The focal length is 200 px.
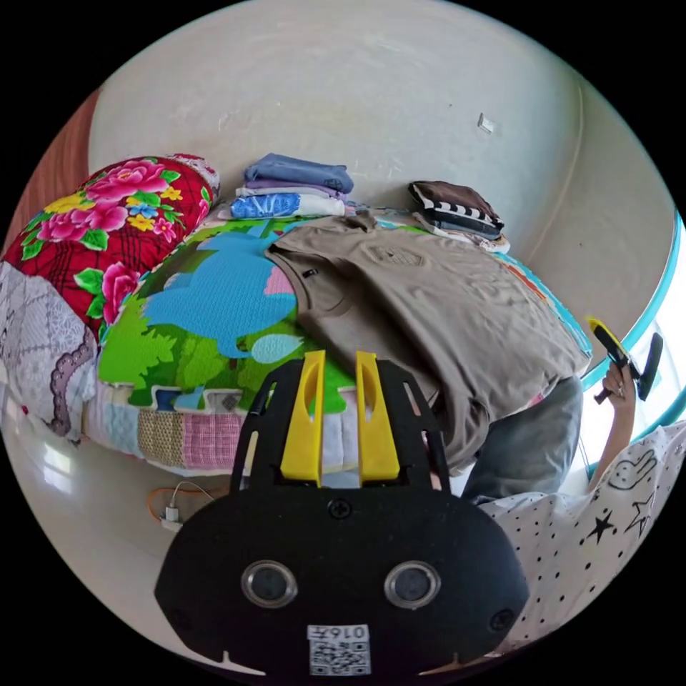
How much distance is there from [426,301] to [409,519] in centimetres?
41.2

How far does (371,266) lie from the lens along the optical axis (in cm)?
46.4

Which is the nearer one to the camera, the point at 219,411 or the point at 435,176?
the point at 219,411

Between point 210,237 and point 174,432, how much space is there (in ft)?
1.90

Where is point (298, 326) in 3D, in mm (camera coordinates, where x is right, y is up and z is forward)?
(-77, 35, 312)

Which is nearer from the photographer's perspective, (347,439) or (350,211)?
(347,439)

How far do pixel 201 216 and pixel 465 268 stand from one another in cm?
96.8

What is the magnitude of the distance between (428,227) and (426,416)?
41.59 inches

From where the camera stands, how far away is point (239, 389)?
0.774 feet

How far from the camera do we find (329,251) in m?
0.49

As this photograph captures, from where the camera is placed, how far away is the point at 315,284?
38.4cm

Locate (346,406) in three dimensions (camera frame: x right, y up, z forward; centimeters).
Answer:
(0.0, -7.3, 25.2)

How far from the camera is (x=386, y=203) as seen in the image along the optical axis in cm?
100.5

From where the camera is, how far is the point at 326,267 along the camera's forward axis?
16.31 inches

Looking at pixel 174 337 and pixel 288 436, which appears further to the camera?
pixel 174 337

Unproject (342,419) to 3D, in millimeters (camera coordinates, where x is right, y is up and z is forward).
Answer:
(-5, -89, 244)

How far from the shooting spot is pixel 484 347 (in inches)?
13.46

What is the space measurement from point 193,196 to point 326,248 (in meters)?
0.57

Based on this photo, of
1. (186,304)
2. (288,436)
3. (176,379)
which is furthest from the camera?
(186,304)

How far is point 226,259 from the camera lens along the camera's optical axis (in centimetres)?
41.1

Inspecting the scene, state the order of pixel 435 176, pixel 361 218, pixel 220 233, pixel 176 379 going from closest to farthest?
pixel 176 379 < pixel 220 233 < pixel 361 218 < pixel 435 176

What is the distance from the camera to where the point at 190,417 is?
0.700 feet

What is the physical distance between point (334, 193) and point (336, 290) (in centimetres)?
58.1
